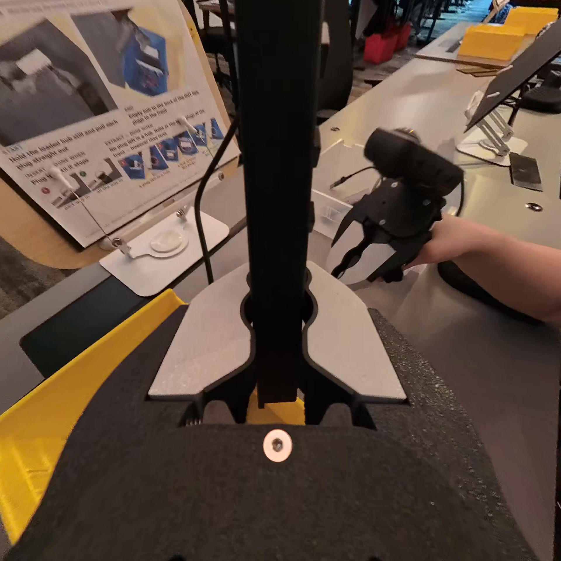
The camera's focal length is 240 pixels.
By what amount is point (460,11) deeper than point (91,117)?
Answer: 442.7 cm
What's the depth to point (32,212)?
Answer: 25.3 cm
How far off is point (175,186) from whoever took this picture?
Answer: 35.1 cm
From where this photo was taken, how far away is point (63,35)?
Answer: 24.0 cm
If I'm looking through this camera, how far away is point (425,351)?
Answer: 36.3 cm
